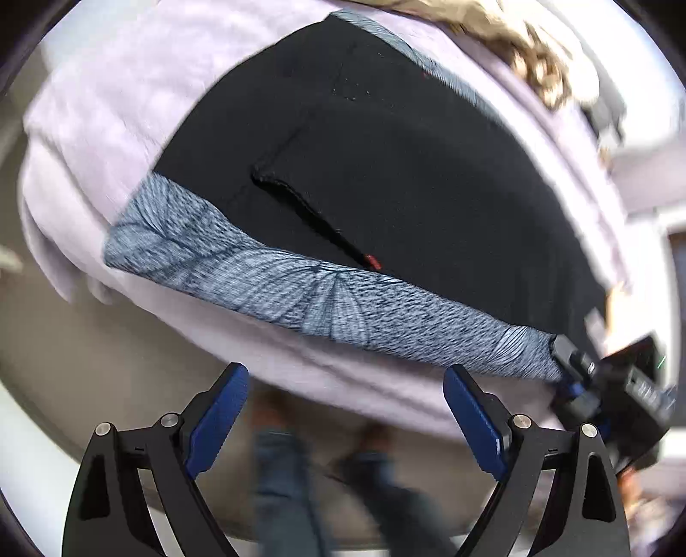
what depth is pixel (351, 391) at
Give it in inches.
6.3
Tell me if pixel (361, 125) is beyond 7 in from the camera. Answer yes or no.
No
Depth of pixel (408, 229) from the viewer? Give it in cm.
14.2
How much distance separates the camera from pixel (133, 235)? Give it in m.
0.084
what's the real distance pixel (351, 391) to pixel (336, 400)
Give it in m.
0.013
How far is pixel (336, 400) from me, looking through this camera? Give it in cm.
16.4
